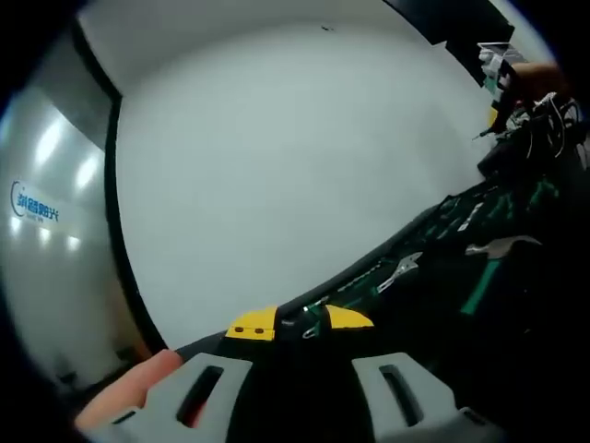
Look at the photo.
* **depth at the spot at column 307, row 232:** 0.648 m
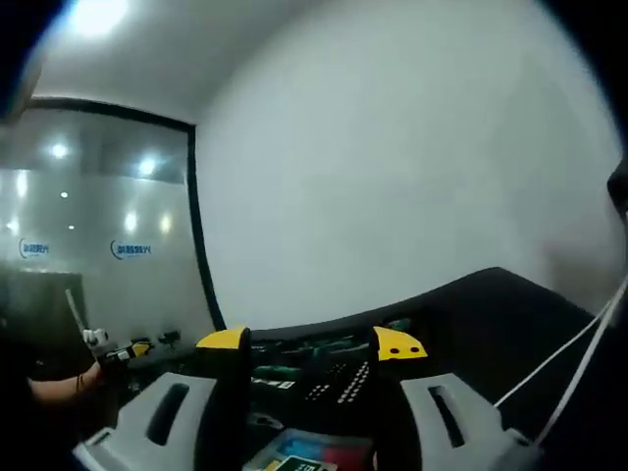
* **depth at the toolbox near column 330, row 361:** 0.237 m
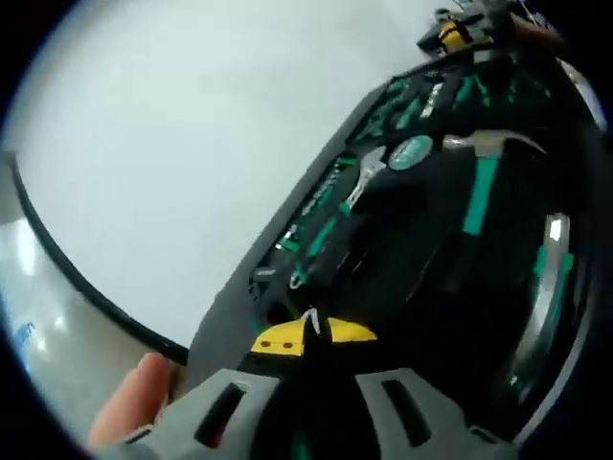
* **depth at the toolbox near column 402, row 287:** 0.112 m
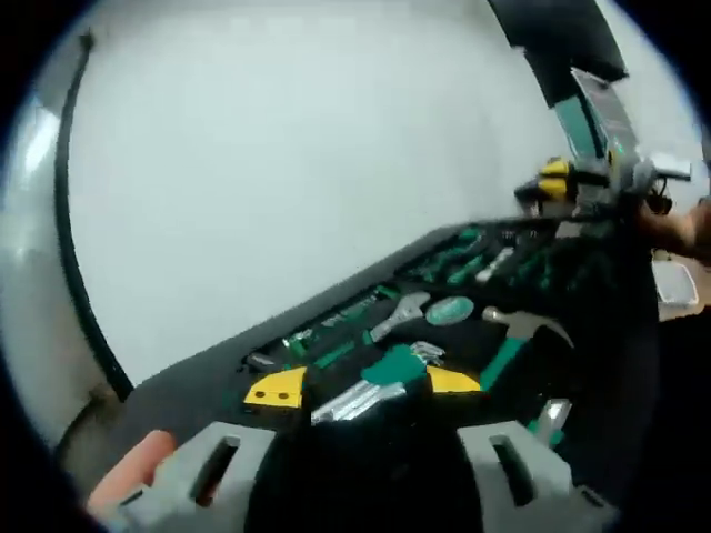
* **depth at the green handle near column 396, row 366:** 0.189 m
